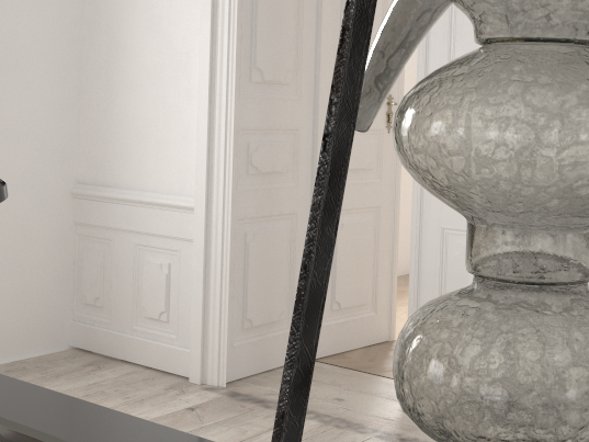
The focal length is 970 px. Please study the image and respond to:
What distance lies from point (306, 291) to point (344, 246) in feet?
14.7

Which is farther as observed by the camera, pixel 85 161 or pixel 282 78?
pixel 85 161

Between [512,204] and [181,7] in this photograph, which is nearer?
[512,204]

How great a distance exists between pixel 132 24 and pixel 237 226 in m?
1.10

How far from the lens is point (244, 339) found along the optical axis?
4479 millimetres

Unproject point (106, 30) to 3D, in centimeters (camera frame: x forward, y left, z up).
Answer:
(473, 90, 92)

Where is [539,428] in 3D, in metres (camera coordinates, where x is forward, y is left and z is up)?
(0.32, -0.08, -0.07)

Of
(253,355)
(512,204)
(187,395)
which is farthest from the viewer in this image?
(253,355)

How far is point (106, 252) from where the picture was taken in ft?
15.8

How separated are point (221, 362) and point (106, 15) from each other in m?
1.74

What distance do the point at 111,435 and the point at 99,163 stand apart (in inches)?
151

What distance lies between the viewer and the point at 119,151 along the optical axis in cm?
472

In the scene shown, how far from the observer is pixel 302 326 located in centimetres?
40

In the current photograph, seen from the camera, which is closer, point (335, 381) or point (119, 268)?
point (335, 381)

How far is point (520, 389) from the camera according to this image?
1.04 ft

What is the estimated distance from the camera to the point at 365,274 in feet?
16.4

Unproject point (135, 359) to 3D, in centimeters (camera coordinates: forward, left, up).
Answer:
(470, 73, -64)

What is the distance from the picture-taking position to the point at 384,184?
5.06 metres

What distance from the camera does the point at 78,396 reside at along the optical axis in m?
4.22

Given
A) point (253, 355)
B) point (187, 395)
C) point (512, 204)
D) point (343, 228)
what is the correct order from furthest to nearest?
point (343, 228)
point (253, 355)
point (187, 395)
point (512, 204)

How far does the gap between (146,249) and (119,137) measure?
56 centimetres

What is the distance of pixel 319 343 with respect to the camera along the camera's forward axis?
4.84 m

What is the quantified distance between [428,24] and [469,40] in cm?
377
